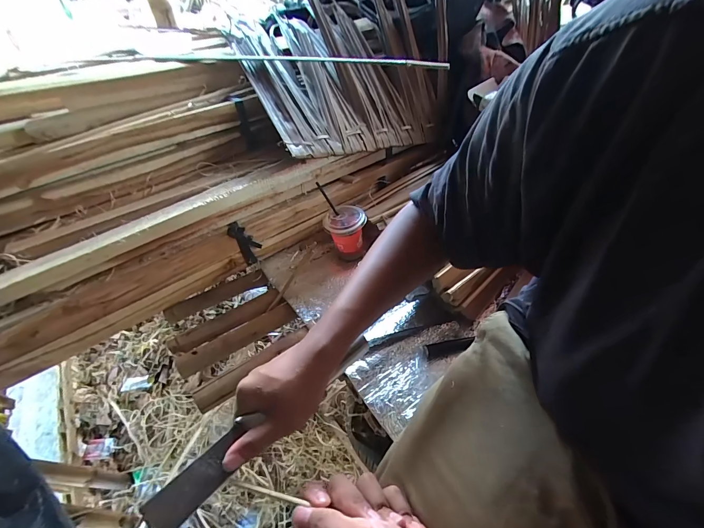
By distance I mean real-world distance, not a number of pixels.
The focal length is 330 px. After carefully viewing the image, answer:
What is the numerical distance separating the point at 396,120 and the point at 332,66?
0.20 m

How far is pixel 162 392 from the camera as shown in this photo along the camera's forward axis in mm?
1046

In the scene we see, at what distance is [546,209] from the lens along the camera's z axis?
233 millimetres

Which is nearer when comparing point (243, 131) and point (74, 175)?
point (74, 175)

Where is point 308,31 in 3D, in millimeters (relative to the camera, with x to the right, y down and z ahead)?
(-116, -620, 869)

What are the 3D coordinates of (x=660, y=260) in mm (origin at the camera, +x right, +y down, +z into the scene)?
(172, -2, 181)

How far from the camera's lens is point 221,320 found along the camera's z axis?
0.68m

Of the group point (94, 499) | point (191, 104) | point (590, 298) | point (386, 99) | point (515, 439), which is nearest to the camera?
point (590, 298)

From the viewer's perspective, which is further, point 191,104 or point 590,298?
point 191,104

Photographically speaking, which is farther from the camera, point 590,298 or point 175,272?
point 175,272

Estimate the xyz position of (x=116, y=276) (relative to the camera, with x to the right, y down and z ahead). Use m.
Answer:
(-0.437, 0.024, 0.603)

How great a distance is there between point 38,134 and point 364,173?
2.348 ft

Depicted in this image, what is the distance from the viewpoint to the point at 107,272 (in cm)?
60.4

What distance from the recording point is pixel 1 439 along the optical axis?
0.33 m

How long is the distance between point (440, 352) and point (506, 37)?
95.2 cm

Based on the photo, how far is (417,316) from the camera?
64.3cm

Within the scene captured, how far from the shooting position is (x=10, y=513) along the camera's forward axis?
0.32 m

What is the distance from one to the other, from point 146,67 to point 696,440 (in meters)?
1.13

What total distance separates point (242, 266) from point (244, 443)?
478 millimetres

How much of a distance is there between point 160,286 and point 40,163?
296mm

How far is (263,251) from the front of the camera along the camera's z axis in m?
0.75

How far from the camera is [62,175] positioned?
60.7cm

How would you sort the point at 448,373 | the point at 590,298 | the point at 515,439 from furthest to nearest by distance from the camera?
1. the point at 448,373
2. the point at 515,439
3. the point at 590,298
